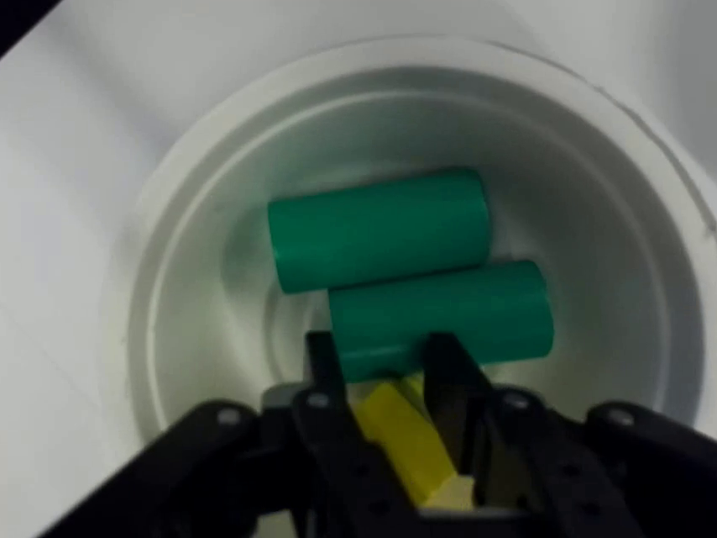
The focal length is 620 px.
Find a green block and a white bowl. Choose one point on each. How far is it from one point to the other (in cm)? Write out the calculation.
Green block: at (402, 228), depth ≈ 18.2 cm
White bowl: at (406, 106), depth ≈ 16.8 cm
Difference in the image plane ≈ 3.2 cm
Depth difference = 18.2 - 16.8 = 1.4 cm
Straight-line distance = √(difference in the image plane² + depth difference²) = √(3.2² + 1.4²) = 3.5 cm
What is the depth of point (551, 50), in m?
0.201
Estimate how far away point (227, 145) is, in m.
0.160
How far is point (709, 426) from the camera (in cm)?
16.1
